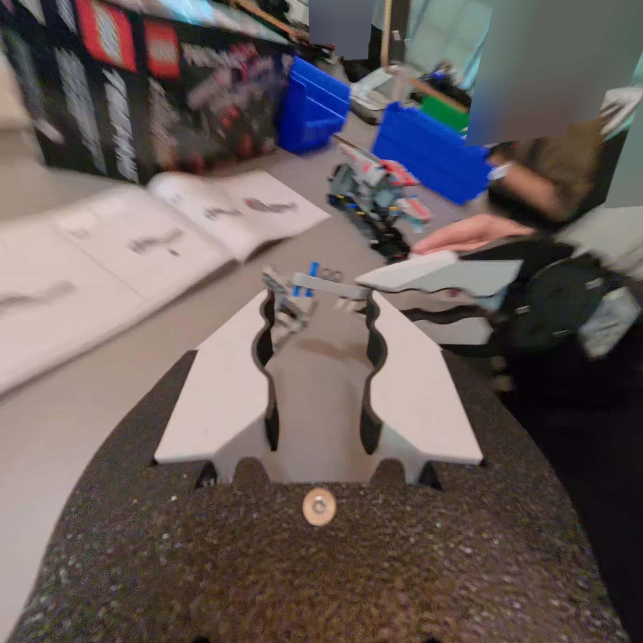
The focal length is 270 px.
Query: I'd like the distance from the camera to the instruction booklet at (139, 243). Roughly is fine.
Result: 0.23 m
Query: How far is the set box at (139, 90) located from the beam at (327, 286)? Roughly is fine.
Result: 0.24 m
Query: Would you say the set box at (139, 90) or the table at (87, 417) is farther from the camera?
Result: the set box
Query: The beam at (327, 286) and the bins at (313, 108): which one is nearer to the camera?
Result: the beam
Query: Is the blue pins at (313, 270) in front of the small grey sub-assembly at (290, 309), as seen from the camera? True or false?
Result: true
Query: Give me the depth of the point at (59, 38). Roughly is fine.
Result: 0.20 m
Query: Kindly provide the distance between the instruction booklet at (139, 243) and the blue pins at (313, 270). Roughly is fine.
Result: 0.16 m
